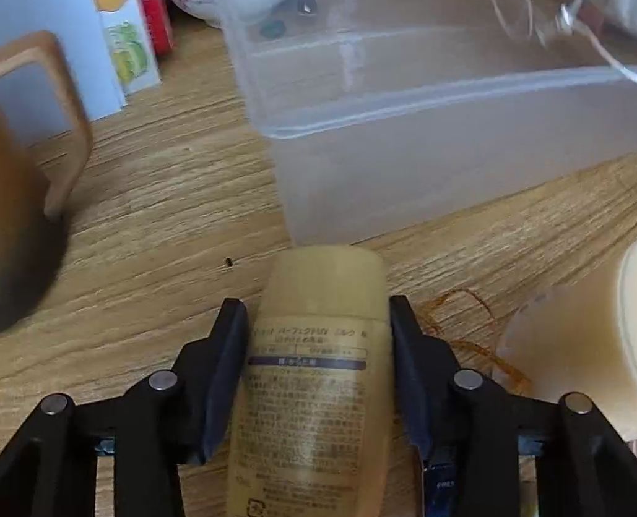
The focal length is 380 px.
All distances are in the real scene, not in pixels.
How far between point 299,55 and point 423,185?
0.13 metres

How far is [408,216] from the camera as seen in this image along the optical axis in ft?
0.47

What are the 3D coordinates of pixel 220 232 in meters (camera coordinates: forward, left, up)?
(0.149, 0.039, 0.010)

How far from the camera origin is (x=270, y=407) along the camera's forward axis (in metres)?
0.09

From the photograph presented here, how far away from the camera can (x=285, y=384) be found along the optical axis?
0.09 metres

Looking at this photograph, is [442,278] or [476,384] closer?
[476,384]

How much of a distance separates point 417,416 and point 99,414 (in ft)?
0.23

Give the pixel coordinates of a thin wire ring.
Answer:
[627,17]

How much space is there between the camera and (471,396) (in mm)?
73

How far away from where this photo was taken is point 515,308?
13.5 centimetres

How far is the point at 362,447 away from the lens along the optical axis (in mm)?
86

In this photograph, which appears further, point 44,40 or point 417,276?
point 417,276

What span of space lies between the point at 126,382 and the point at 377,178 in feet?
0.36

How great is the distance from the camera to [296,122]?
0.08 meters

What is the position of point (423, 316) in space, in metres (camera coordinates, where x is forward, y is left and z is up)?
(0.134, -0.038, -0.022)

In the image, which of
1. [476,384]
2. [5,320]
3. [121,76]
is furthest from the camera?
[121,76]

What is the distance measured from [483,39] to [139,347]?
0.28m

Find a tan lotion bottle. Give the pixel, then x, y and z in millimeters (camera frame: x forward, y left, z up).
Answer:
(311, 431), at (86, 2, -43)

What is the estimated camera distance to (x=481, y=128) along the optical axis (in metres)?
0.10
